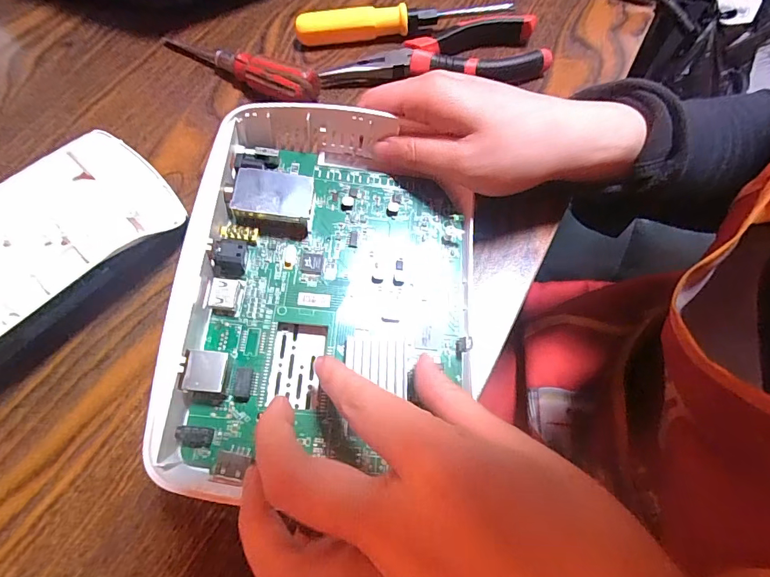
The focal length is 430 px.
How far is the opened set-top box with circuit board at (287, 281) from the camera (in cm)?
19.9
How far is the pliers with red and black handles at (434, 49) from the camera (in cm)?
29.7
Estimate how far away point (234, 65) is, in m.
0.285
